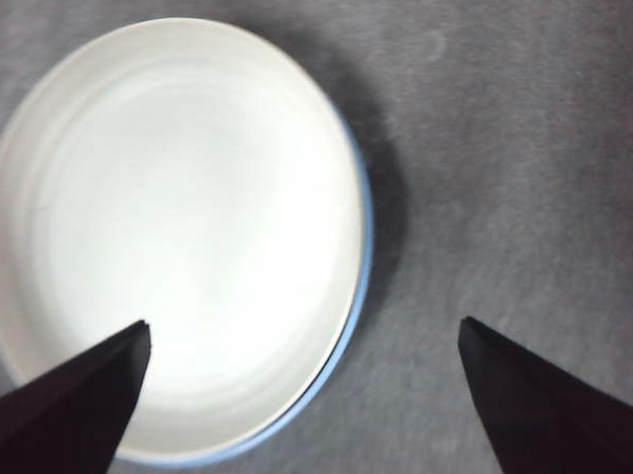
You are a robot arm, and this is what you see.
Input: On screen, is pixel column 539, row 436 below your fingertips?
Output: Yes.
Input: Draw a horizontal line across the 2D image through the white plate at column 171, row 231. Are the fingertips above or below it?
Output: Below.
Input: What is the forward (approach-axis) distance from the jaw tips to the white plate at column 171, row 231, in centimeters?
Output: 13 centimeters.
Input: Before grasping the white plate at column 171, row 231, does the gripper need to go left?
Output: Yes.
